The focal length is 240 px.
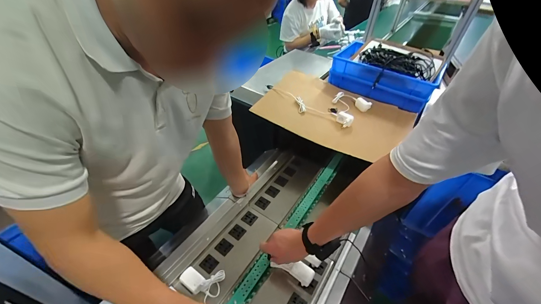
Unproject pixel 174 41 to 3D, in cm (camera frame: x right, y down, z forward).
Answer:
(-14.6, -16.8, 36.0)

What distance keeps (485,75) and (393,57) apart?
865 mm

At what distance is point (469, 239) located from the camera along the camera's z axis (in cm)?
48.8

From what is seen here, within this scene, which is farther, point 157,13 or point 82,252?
point 82,252

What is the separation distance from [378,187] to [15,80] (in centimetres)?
52.5

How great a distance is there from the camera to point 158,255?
775 mm

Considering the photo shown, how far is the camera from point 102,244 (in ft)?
1.309

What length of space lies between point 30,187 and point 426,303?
4.338ft

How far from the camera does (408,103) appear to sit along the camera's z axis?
98.7 centimetres

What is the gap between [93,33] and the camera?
29.9 cm

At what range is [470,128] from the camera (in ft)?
0.962

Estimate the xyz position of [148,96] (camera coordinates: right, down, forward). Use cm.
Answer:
(-20.8, -9.5, 40.5)

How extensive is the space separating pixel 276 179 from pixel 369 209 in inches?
18.22

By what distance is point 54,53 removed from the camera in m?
0.282

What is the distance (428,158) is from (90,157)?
0.496m

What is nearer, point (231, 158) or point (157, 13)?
point (157, 13)

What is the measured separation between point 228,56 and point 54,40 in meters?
0.268

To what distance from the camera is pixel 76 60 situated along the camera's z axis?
0.297 metres

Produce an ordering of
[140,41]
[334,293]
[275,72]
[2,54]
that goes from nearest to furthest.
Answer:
[2,54], [140,41], [334,293], [275,72]

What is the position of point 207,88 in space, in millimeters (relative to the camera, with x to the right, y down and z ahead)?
(-144, -145, 539)

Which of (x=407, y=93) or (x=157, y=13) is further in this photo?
(x=407, y=93)

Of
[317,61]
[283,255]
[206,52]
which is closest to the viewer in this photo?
[206,52]

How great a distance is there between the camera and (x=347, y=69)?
3.436 ft
